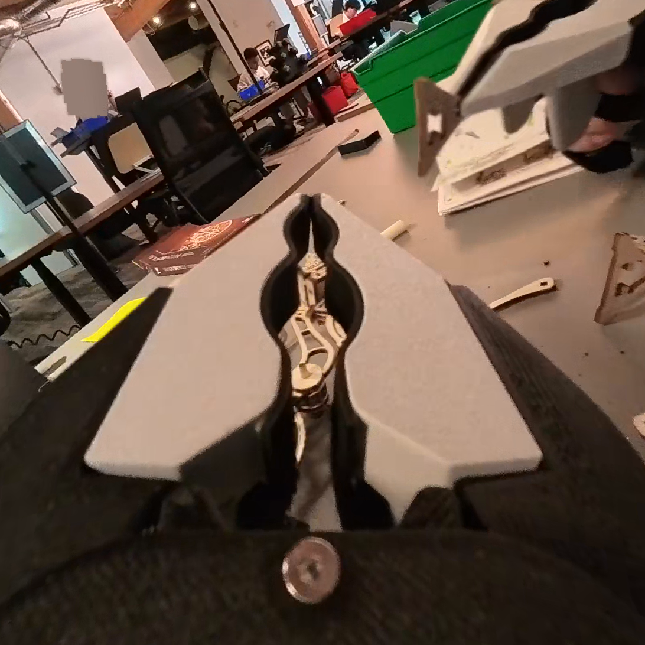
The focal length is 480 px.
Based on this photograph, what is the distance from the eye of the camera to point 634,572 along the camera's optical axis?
2.35 inches

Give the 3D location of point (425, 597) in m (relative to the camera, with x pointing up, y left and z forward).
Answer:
(-0.027, -0.010, 0.054)

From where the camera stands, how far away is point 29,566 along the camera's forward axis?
0.06 metres

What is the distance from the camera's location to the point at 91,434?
7.1 centimetres

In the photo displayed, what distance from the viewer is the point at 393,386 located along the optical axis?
0.08 meters

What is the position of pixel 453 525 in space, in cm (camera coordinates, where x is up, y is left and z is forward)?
(-2.3, -1.6, 6.3)

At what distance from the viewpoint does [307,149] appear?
82.1 centimetres

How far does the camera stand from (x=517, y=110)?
0.21 meters

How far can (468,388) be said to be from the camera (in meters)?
0.08

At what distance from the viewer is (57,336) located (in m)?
3.10

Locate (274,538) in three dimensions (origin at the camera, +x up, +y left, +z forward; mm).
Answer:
(-23, 5, 58)

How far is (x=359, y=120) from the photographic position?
0.80 m
